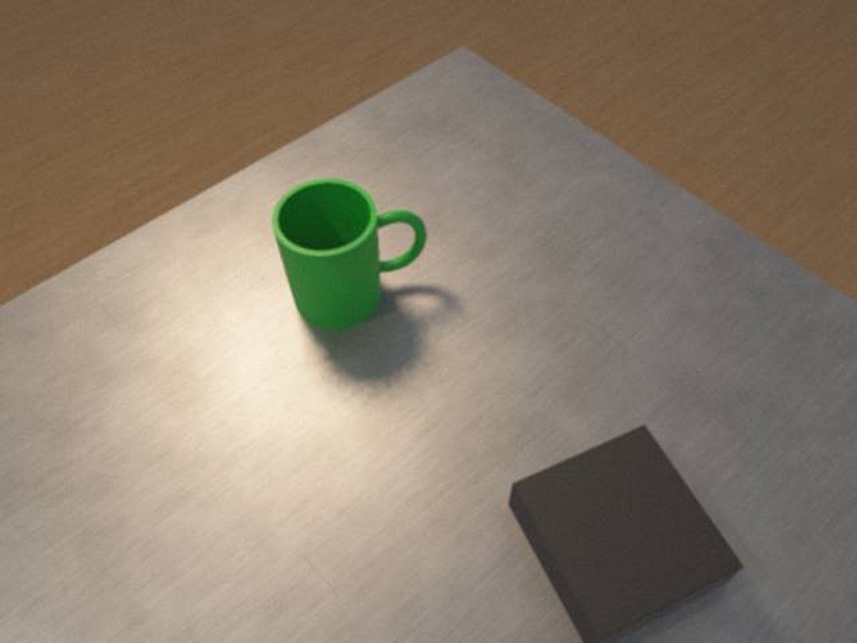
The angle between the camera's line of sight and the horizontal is 55°.
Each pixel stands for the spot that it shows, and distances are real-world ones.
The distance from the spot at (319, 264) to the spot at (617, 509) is 264 millimeters.
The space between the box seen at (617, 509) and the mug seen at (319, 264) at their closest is 190 millimeters.
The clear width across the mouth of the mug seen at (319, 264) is 69 millimeters.
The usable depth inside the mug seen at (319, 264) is 90 millimeters.
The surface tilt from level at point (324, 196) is 90°.
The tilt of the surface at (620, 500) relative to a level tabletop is 0°.
